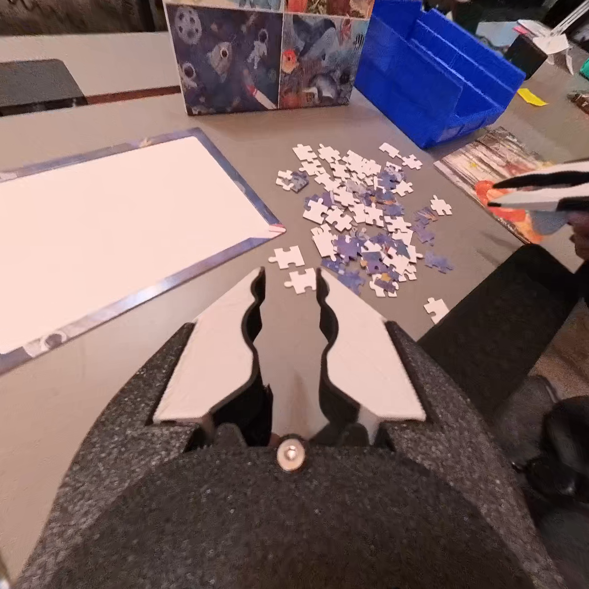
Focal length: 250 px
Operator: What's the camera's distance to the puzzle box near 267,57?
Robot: 35.9 centimetres
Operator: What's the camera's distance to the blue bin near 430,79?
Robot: 39.2 centimetres
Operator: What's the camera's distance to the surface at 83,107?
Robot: 33.2 centimetres
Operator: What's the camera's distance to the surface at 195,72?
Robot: 33.3 centimetres
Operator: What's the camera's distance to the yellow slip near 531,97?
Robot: 69.3 centimetres
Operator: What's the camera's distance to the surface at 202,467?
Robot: 4.9 centimetres
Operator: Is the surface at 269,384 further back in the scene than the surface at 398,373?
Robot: yes
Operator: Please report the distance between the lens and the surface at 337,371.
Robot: 7.5 centimetres
